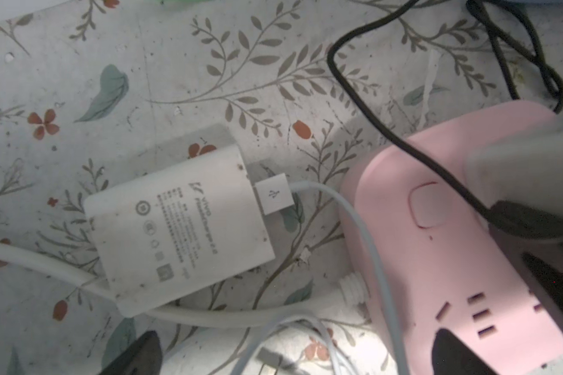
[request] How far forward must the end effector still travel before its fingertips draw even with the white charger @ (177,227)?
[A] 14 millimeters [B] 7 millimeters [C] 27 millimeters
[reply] C
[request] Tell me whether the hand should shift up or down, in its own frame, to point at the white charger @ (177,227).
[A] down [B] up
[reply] B
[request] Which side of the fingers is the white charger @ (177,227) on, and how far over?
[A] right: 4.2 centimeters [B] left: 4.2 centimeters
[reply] B
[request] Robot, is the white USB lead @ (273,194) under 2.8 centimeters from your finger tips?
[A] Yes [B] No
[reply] B
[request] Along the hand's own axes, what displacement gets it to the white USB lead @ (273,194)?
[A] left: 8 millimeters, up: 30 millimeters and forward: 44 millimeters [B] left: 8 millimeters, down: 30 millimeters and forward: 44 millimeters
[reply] A
